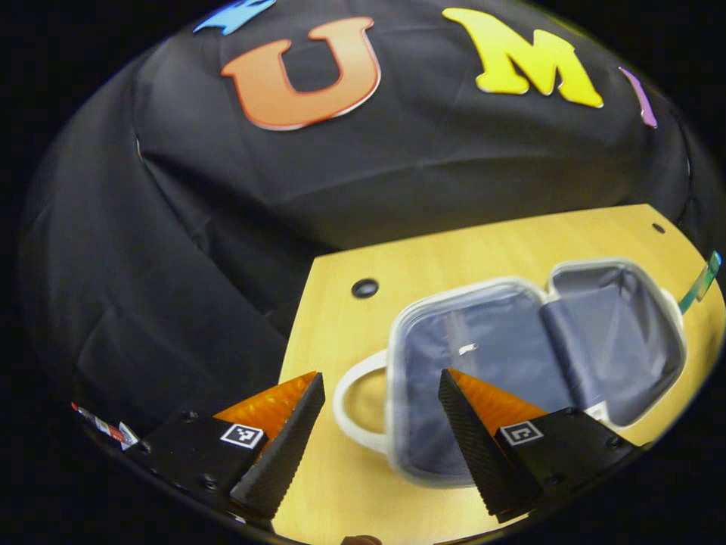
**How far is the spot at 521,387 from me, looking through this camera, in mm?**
Somewhere near 166mm.

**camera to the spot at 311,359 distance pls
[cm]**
It's 31.3cm away.

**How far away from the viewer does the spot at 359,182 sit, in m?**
Depth: 0.403m.

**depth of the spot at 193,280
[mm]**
It's roughly 442mm from the lens.

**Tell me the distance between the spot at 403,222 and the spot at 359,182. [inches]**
About 4.9in apart.

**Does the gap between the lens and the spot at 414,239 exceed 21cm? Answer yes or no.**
yes

